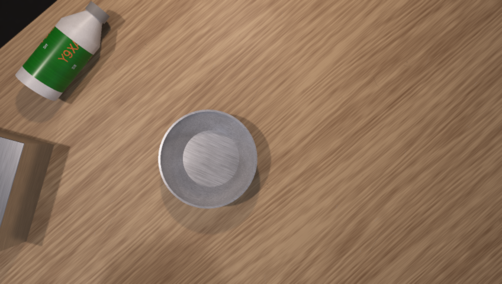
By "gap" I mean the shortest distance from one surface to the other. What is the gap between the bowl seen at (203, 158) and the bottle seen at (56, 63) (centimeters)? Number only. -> 15.2
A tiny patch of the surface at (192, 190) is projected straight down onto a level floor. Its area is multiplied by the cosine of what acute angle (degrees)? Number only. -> 50
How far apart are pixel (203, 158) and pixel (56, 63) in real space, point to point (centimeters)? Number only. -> 22.9
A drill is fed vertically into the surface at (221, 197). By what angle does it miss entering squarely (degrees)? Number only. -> 60
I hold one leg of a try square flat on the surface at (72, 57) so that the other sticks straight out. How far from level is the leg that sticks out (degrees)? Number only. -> 39
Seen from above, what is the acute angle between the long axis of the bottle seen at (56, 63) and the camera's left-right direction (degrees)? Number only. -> 52
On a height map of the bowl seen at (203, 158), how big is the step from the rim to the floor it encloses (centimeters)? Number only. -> 3.8
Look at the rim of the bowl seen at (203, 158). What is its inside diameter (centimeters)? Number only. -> 12.6
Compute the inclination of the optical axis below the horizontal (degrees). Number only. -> 88
